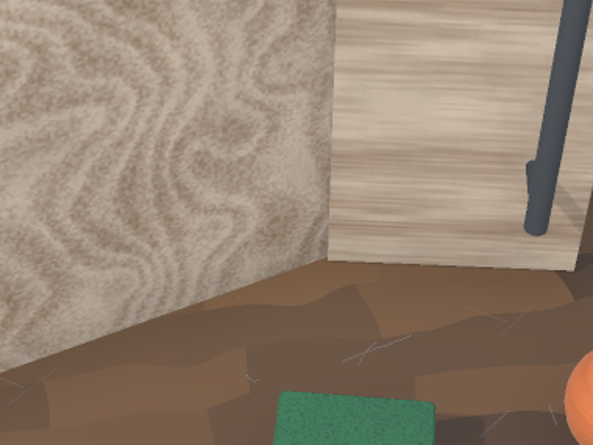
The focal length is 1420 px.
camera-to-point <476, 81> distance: 24.4 inches.
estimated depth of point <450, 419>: 25.5 inches.
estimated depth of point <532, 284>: 27.7 inches.
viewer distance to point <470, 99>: 24.7 inches.
